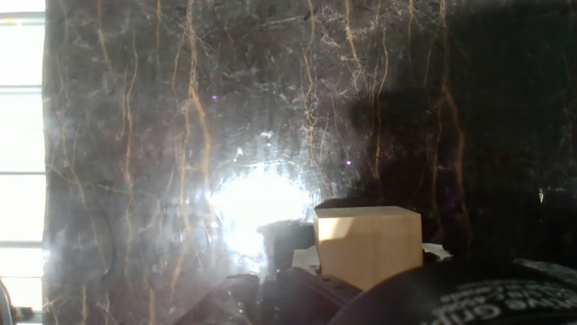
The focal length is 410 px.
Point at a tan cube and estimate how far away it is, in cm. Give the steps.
Location: (370, 244)
Opposite edges: (318, 250), (421, 246)
Apparent span = sqrt((421 - 318)^2 + (250 - 246)^2) = 103 px
True span: about 4.5 cm
Depth = focal length * true span / apparent span = 410 * 4.5 / 103 = 17.9 cm
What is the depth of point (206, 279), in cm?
24.0
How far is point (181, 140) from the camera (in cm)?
24.1
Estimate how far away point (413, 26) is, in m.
0.237
